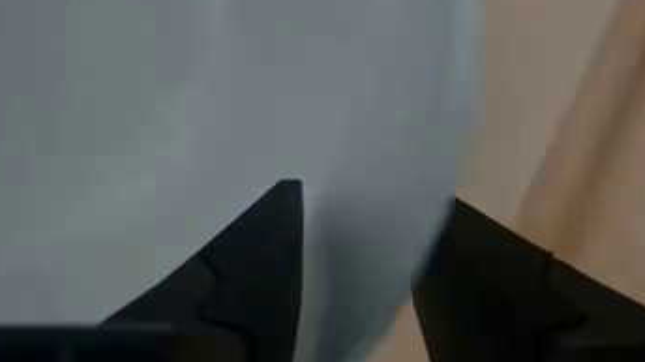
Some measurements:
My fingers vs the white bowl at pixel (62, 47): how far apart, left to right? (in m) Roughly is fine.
0.07 metres to the left
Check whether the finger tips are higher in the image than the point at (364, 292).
yes
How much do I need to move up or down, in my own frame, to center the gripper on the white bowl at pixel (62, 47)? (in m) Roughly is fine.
0.02 metres up
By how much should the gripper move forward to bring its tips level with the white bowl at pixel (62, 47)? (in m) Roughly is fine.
0.04 metres
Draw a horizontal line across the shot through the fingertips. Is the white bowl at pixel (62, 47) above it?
yes
